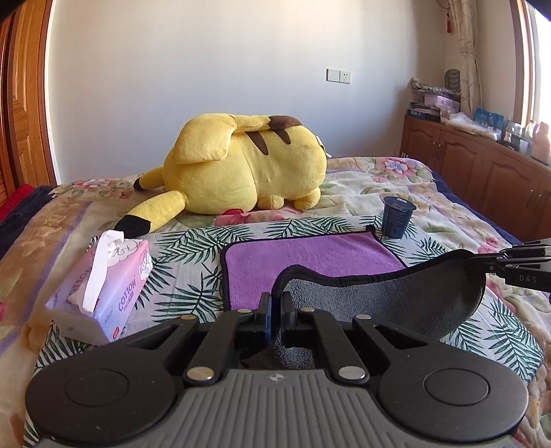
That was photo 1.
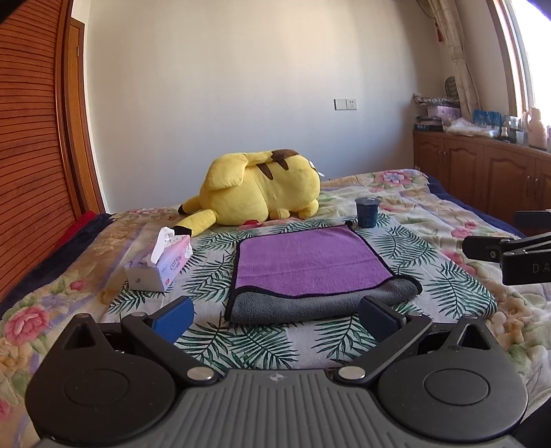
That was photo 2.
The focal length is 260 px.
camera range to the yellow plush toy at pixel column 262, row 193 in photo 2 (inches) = 29.8
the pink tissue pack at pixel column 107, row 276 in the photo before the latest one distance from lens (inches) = 9.5
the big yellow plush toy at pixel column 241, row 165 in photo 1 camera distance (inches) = 20.3
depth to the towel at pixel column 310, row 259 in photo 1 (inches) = 15.1
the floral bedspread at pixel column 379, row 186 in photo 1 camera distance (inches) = 29.4
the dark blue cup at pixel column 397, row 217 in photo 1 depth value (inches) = 17.1
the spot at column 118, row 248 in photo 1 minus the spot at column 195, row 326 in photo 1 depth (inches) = 7.6
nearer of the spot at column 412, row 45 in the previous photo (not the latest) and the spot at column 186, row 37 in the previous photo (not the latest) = spot at column 186, row 37 in the previous photo (not the latest)
